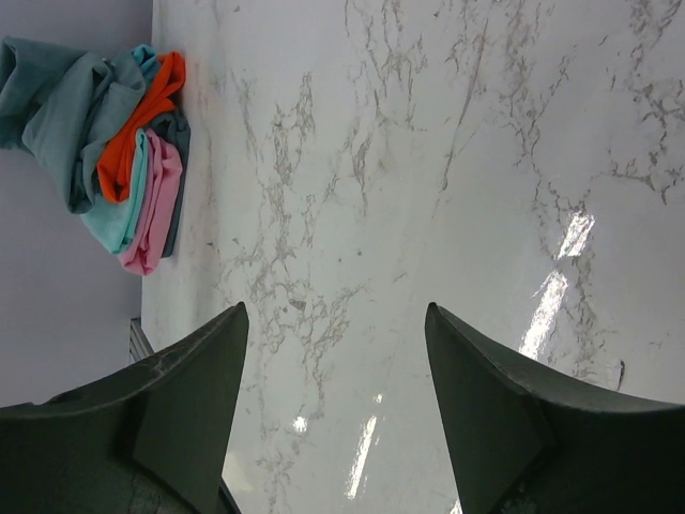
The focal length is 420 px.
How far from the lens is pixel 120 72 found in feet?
1.622

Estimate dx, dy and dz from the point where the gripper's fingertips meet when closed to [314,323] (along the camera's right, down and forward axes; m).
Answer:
(-0.020, 0.033, 0.194)

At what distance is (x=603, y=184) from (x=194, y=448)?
7.03 inches

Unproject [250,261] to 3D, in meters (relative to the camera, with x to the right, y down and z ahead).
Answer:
(-0.090, 0.004, 0.422)

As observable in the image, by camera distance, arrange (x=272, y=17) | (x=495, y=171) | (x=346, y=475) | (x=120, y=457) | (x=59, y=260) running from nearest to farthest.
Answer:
1. (x=120, y=457)
2. (x=495, y=171)
3. (x=346, y=475)
4. (x=272, y=17)
5. (x=59, y=260)

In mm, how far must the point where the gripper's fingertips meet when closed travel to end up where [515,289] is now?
105

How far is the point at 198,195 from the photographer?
51.7cm

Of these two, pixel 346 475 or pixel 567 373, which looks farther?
pixel 346 475

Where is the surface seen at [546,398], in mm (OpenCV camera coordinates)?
(34, 23, 68)

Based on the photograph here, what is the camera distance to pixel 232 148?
43.4 centimetres

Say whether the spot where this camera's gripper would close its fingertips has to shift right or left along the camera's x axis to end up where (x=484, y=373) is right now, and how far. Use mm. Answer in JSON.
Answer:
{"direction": "right", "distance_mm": 33}

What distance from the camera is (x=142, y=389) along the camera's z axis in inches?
3.04

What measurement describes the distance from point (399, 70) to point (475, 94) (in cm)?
5.9

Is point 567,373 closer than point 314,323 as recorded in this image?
Yes

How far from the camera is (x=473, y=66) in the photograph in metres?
0.215

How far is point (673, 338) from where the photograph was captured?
158mm

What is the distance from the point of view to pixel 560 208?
0.187m

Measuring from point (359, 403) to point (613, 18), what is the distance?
264 mm

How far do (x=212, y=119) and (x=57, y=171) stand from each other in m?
0.213

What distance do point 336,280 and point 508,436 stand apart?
0.242m

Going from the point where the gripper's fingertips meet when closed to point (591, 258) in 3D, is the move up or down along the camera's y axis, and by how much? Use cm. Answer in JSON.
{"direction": "up", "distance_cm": 2.1}

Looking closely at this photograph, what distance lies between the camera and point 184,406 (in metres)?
0.090

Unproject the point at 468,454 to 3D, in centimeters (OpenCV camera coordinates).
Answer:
(3.2, 4.9, 10.3)

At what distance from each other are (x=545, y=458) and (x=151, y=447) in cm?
6.6

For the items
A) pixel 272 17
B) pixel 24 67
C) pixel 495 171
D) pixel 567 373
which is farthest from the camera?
pixel 24 67

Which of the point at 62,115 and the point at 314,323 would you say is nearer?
the point at 314,323

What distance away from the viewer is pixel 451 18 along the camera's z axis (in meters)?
0.223
